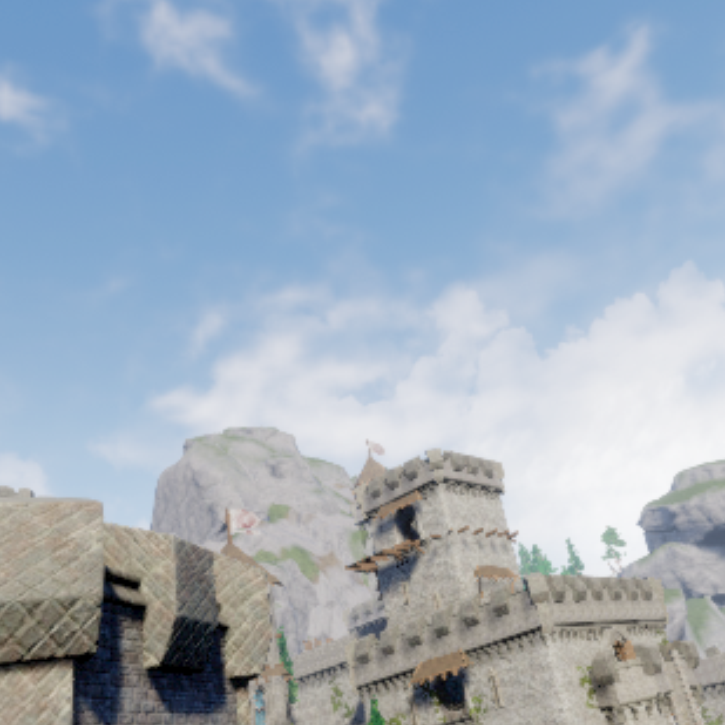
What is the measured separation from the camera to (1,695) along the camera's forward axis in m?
9.01

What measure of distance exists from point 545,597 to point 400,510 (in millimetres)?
20801

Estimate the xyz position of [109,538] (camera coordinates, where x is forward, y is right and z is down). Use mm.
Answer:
(12180, -3785, 2668)

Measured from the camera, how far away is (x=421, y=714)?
2404 inches

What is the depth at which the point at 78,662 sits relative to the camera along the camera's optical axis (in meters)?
9.83

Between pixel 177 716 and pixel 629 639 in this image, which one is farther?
pixel 629 639

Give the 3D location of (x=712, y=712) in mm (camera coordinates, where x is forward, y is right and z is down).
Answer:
(76968, 36971, 36373)

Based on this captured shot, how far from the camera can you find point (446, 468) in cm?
7288

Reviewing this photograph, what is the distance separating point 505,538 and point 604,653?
20573 mm

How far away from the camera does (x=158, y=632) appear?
1131 centimetres

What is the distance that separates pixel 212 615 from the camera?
12.4m

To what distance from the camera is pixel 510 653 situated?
56.2 meters

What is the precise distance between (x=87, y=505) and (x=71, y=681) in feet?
6.68

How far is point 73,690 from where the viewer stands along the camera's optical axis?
962cm

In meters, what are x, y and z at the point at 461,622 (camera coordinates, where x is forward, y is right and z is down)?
(59.67, 8.20, 20.34)

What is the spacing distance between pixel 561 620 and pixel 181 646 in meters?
49.9

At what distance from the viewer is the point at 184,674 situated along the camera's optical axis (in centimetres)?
1217

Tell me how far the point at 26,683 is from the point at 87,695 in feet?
3.02

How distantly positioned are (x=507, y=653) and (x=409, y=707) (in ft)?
35.0
